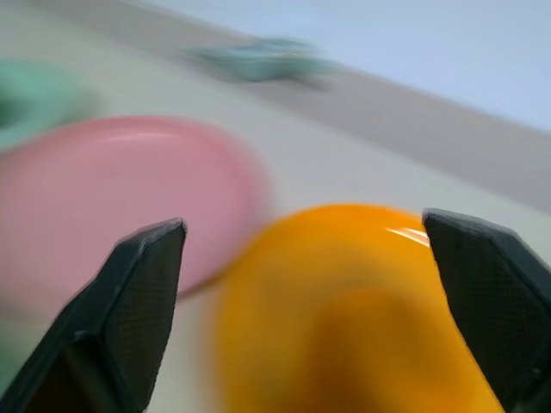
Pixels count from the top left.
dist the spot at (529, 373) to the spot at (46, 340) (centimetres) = 8.6
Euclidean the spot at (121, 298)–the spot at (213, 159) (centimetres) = 23.2
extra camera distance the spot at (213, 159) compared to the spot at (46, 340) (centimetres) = 22.9
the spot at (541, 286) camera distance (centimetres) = 6.1
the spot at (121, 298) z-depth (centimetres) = 6.2
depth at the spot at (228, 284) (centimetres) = 19.7
